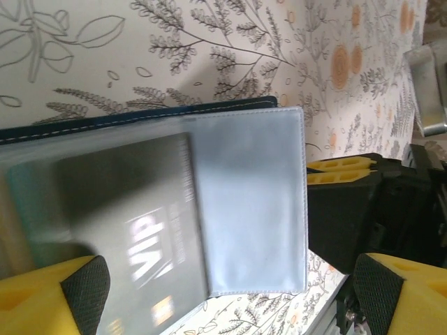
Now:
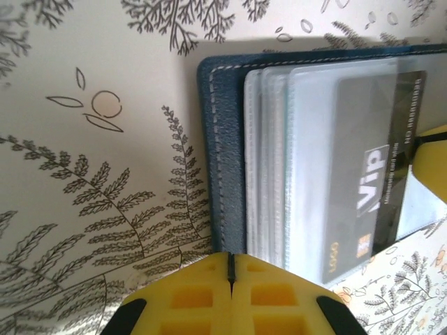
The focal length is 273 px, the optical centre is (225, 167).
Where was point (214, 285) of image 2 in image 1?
on the gripper
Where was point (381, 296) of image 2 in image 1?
[238, 319]
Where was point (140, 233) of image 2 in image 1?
out of view
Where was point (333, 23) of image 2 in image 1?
[55, 90]
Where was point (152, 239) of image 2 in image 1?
out of view
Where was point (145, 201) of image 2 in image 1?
out of view
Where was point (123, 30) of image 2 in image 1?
out of view
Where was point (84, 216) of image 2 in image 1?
out of view
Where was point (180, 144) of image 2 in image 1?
out of view
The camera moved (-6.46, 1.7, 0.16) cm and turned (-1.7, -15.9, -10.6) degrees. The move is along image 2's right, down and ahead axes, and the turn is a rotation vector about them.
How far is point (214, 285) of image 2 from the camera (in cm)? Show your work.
In image 1: it moves with the camera, so can't triangulate
Depth by eye ≈ 7.0 cm
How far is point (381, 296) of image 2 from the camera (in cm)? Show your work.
In image 1: (238, 319)
Lens distortion: small
Without the rotation = (238, 319) rotated by (1.7, 15.9, 10.6) degrees = (287, 321)
Disparity in x = 287 - 381 = -94 px
Pixels from centre = 287 - 225 = 62 px
Depth = (focal length * move right - pixels from centre * move ahead) / disparity = (273 * (-6.46) - 62 * 0.16) / (-94) = (-1763.58 - 9.92) / (-94) = -1773.5 / (-94) = 18.9 cm
